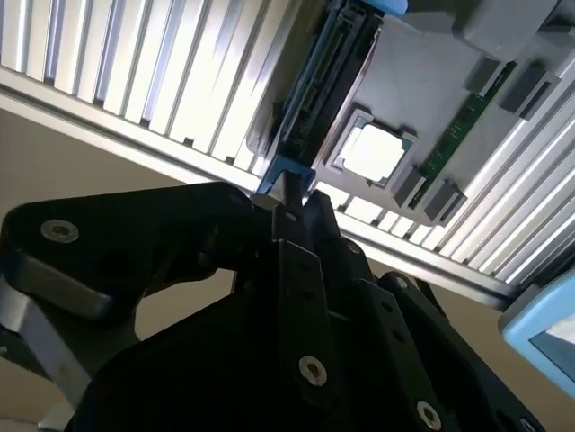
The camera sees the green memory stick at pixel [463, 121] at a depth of 28.9 cm.
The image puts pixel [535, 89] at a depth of 26.8 cm.
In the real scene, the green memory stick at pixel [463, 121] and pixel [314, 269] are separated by 25.8 cm, point to point.
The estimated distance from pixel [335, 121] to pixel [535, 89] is 20.9 cm.
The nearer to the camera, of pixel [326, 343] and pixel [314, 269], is pixel [326, 343].
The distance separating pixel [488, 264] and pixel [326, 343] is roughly 38.7 cm.
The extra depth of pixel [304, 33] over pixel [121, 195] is 18.8 cm.
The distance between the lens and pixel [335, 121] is 15.7 cm.
